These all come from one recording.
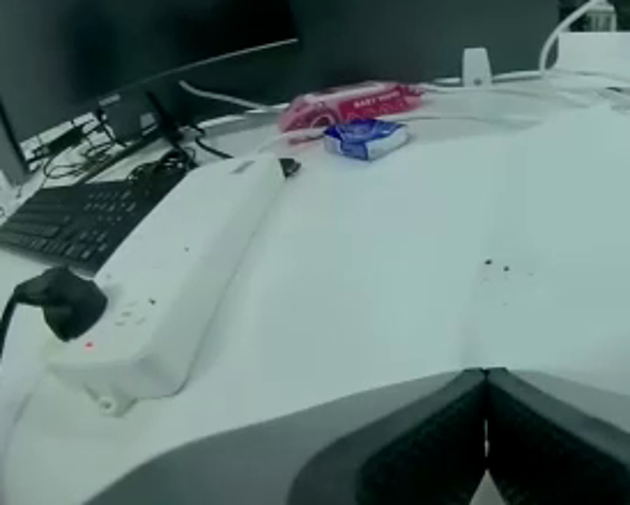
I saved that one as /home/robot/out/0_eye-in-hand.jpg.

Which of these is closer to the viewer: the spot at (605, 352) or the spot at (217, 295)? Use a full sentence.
Looking at the spot at (605, 352) and the spot at (217, 295), what sits nearer the lens is the spot at (605, 352).
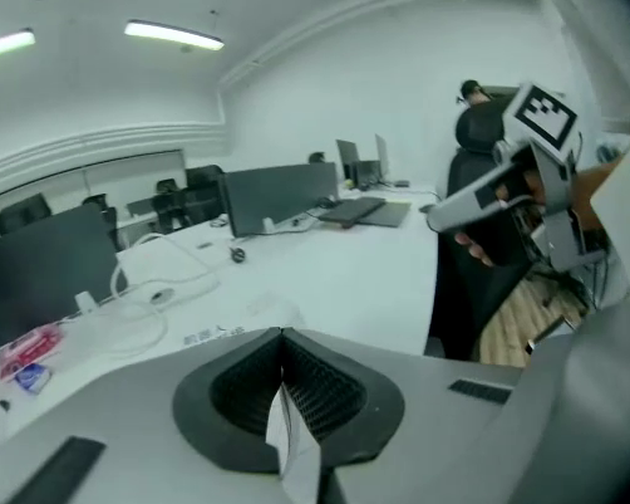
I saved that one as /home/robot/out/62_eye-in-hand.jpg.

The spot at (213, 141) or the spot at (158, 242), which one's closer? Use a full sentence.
Of the spot at (158, 242) and the spot at (213, 141), the shallower in depth is the spot at (158, 242).
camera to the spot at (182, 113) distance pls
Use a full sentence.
In camera coordinates, the spot at (182, 113) has a depth of 228.9 cm.
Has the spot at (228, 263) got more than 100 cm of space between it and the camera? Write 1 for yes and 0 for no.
0
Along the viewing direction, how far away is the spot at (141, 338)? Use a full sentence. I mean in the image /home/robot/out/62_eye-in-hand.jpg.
The spot at (141, 338) appears at a camera distance of 23.4 cm.
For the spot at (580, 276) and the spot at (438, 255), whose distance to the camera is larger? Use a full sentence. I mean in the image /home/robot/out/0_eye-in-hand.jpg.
Between the spot at (438, 255) and the spot at (580, 276), the one that lies farther from the camera is the spot at (438, 255).
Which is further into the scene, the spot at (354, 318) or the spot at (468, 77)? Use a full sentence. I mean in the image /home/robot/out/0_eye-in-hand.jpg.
Of the spot at (354, 318) and the spot at (468, 77), the one with the larger depth is the spot at (468, 77).
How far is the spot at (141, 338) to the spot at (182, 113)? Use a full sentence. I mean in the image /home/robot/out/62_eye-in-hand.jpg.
The spot at (141, 338) and the spot at (182, 113) sit about 383.3 cm from each other.
